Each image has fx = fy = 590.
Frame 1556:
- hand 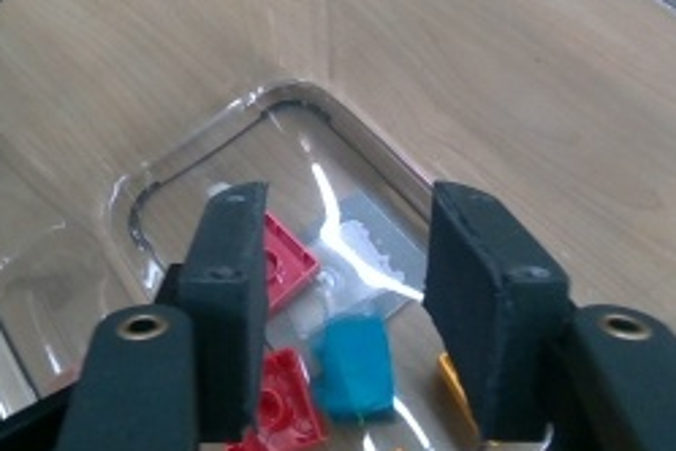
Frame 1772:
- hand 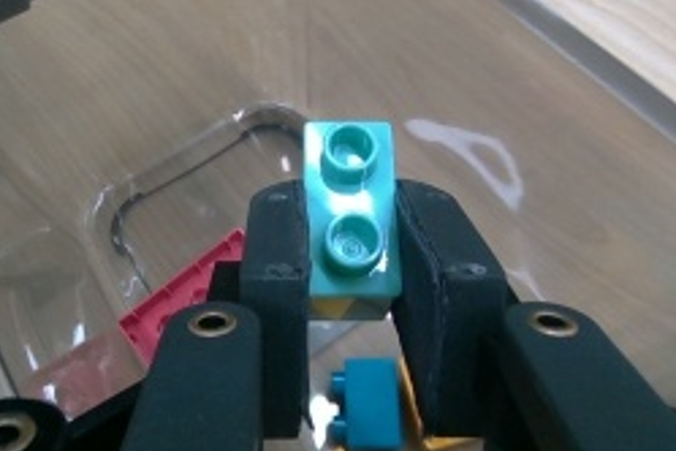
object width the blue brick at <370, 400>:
2.2 centimeters.
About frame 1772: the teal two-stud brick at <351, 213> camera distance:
9.6 centimeters.
